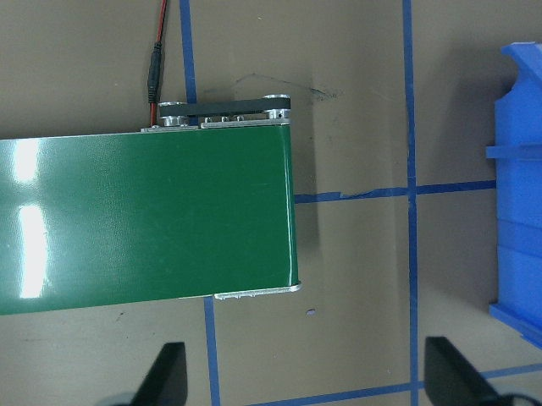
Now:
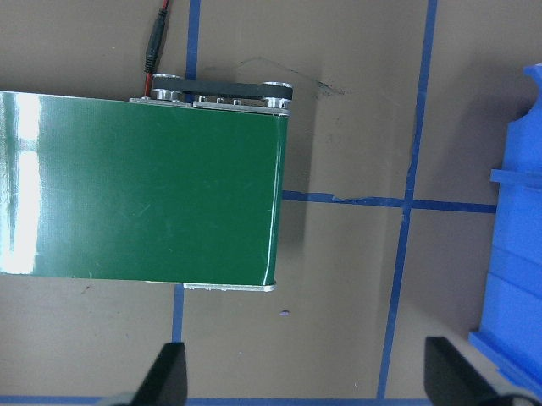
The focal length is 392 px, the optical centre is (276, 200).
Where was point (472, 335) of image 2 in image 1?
[493, 307]
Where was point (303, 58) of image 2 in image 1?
[294, 69]
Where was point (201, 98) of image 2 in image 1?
[206, 119]
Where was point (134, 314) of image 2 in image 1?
[168, 333]
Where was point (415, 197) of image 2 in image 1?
[418, 183]
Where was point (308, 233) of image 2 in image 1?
[322, 232]
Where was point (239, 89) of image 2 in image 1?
[239, 106]
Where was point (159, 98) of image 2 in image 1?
[168, 125]
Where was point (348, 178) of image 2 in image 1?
[352, 174]
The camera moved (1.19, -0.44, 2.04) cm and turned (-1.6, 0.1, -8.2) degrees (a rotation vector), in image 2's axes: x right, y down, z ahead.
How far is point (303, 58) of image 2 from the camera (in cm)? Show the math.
Same point in image 1: (294, 69)
Lens distortion: small
Corrected for the turn = (294, 69) rotated by (1.6, -0.1, 8.2) degrees = (313, 61)
Disparity in x = 313 - 303 = 10 px
Pixels from centre = 313 - 276 = 37 px
Depth = (focal length * move right - pixels from centre * move ahead) / disparity = (392 * 1.19 - 37 * 2.04) / 10 = (466.48 - 75.48) / 10 = 391 / 10 = 39.1 cm
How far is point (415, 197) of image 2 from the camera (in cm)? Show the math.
Same point in image 1: (418, 183)
Lens distortion: small
Corrected for the turn = (418, 183) rotated by (1.6, -0.1, 8.2) degrees = (419, 192)
Disparity in y = 192 - 197 = -5 px, too small to triangulate
Estimated depth ≈ 42.7 cm
